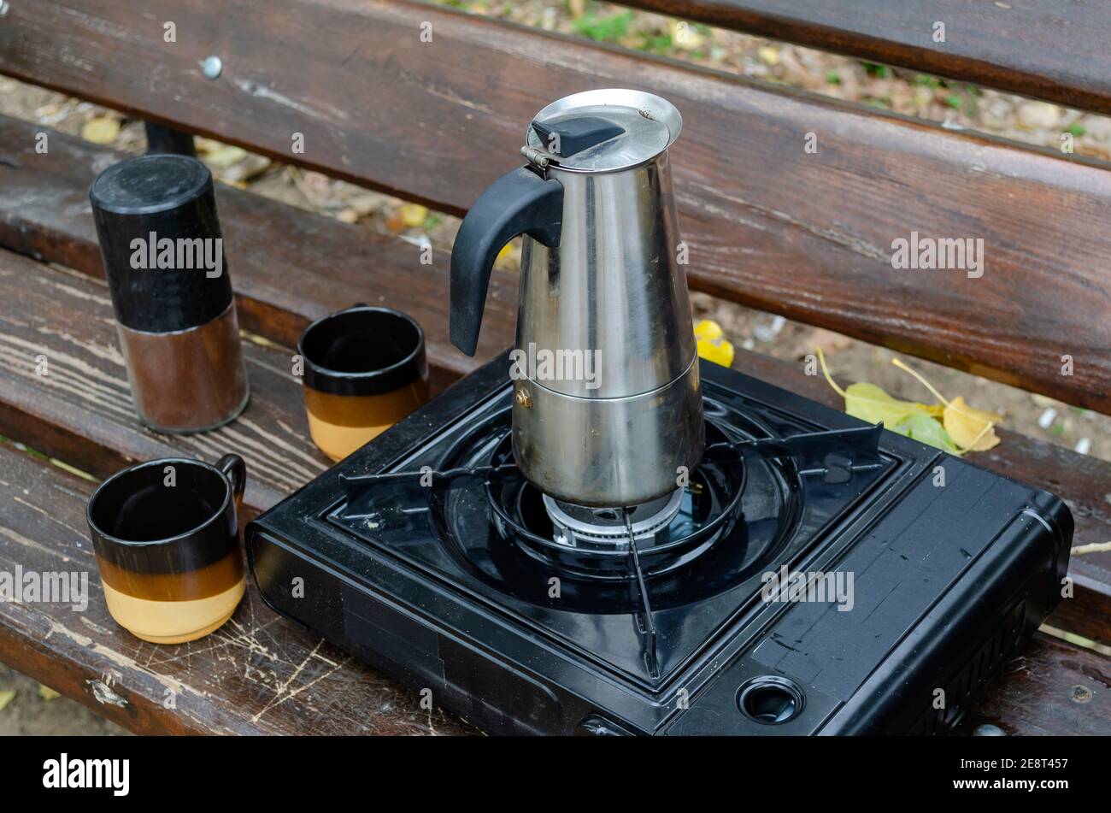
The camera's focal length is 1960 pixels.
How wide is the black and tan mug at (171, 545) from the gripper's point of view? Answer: 7.6cm
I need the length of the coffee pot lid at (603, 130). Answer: 7.1cm
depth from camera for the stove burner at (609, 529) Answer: 97.7cm
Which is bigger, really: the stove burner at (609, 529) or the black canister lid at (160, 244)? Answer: the stove burner
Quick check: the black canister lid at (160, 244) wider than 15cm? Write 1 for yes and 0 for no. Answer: 0
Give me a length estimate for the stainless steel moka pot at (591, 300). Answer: 19.3cm
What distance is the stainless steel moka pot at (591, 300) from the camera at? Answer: 90.2cm
